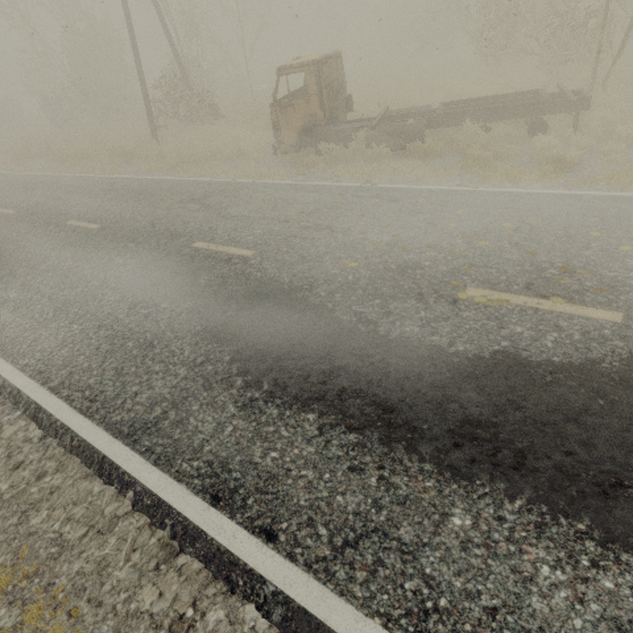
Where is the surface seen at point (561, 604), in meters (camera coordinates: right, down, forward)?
(1.41, 1.66, 2.59)

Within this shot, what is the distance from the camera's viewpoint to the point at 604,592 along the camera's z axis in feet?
8.53

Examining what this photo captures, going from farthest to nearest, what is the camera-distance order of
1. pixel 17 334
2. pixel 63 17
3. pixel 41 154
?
pixel 63 17
pixel 41 154
pixel 17 334

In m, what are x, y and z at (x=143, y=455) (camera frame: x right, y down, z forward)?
(-1.67, 1.32, 3.99)

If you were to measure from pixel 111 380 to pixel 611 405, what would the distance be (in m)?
5.03

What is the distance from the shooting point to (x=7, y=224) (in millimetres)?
11265

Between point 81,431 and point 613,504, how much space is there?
4.70m

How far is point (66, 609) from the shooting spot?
3115 mm

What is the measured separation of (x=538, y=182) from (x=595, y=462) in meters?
6.36

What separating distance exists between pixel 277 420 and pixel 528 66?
19.1 metres

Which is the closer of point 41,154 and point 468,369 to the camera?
point 468,369

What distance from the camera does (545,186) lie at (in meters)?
7.91

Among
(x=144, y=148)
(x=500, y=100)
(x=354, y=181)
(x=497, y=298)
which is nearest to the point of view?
(x=497, y=298)

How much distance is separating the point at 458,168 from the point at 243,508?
864cm

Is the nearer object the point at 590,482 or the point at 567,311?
the point at 590,482

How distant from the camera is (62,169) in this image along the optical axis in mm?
17985

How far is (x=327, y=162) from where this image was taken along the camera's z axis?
38.8 ft

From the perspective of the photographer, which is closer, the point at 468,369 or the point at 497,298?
the point at 468,369

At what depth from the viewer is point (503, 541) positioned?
290 cm

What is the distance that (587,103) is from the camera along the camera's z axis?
33.6 feet

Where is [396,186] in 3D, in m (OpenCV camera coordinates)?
(1.64, -2.73, 8.85)
